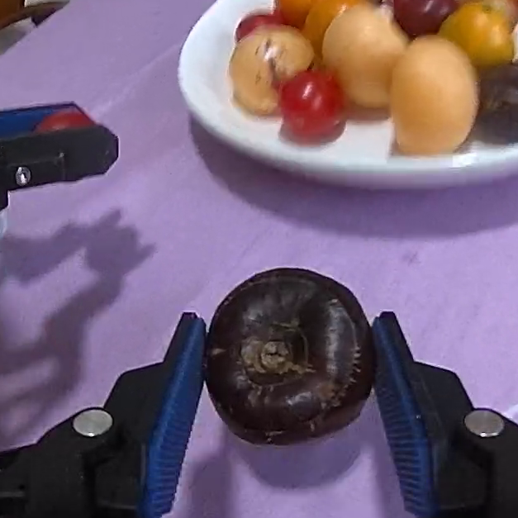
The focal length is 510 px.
(1) Seen through the back of a slide of this image, which side holds the plate located at (360,159), left or right?
Solution: left
(2) If two balls were rolled at equal speed straight from the camera, one to the dark fruit located at (292,364) and one to the tomato located at (310,96), which object would be hit first, the tomato located at (310,96) or the dark fruit located at (292,364)?
Solution: the dark fruit
(3) Suppose a cable pulls the tomato located at (310,96) and the dark fruit located at (292,364) toward the lens at the same speed. Does the dark fruit located at (292,364) arrive first?
Solution: yes
(4) Pushing it toward the image centre, which direction does the plate located at (360,159) go: left or right?
Solution: left
